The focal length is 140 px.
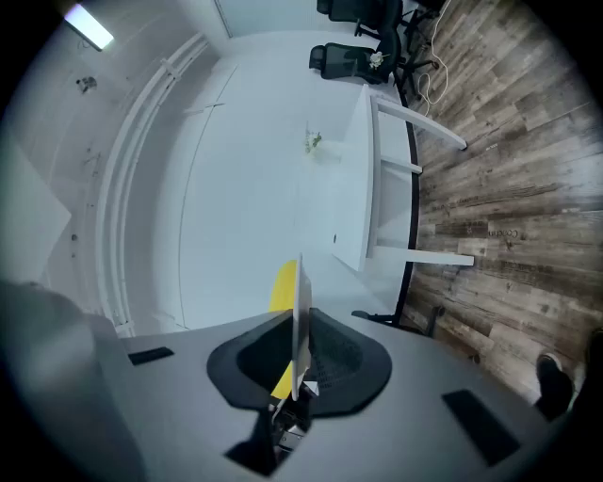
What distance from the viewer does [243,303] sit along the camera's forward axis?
1153 millimetres

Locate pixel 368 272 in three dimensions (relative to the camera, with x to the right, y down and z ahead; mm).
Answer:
(572, 277, 1132)

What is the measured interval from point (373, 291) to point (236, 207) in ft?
4.587

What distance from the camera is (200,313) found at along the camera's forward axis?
3.830 ft

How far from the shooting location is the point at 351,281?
1137 mm

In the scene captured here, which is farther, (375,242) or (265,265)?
(265,265)

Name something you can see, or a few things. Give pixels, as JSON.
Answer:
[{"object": "plate", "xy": [302, 292]}, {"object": "corn", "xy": [282, 281]}]

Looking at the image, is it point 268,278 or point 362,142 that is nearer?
point 362,142

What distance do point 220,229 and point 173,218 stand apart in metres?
0.599

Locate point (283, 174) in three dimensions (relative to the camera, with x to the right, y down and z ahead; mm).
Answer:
(-155, -548, 1119)

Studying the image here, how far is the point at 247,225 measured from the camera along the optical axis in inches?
44.77

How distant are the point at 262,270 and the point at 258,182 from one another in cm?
74.6

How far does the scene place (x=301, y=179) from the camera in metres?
1.116

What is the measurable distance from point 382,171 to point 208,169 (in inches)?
63.08

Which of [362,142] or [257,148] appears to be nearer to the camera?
[362,142]

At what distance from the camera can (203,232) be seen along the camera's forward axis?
1147 mm

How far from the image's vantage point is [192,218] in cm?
114.8

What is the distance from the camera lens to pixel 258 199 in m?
1.130
